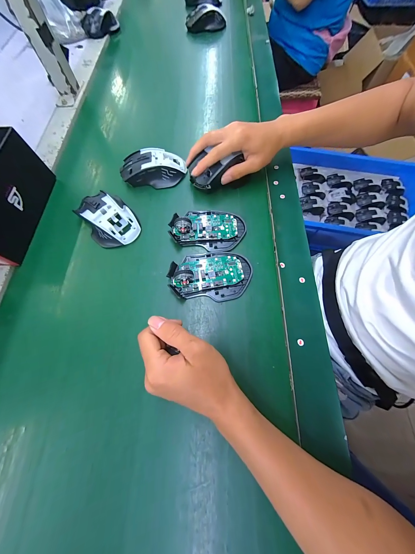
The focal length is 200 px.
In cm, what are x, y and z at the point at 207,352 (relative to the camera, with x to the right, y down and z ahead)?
(0.0, 7.3, 19.7)

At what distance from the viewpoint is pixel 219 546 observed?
0.196 meters

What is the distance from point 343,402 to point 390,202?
0.825 metres

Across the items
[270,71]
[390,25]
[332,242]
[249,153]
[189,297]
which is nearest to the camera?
[189,297]

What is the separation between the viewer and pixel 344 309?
1.126ft

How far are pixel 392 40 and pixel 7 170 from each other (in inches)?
95.94

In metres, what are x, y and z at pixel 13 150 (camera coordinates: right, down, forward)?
(-0.303, -0.197, 0.317)

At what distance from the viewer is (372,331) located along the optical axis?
302mm

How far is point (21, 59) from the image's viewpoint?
0.545 metres

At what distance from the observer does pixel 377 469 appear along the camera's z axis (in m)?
0.775

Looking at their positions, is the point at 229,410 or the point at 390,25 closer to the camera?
the point at 229,410

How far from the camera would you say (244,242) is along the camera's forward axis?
313 millimetres

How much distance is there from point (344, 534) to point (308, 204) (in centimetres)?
85.3

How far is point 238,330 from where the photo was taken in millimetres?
271

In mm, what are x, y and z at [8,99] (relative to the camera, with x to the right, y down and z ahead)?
(-470, -420, 481)

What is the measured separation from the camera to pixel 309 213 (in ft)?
2.705

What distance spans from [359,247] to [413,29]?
2201 mm

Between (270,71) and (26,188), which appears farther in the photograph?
(270,71)

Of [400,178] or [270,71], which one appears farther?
[400,178]

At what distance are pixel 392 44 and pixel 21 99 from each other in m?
2.320

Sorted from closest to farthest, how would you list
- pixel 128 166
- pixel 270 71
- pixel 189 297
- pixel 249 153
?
pixel 189 297 < pixel 249 153 < pixel 128 166 < pixel 270 71

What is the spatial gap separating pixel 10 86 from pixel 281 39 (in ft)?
3.083

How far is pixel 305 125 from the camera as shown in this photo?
1.035ft
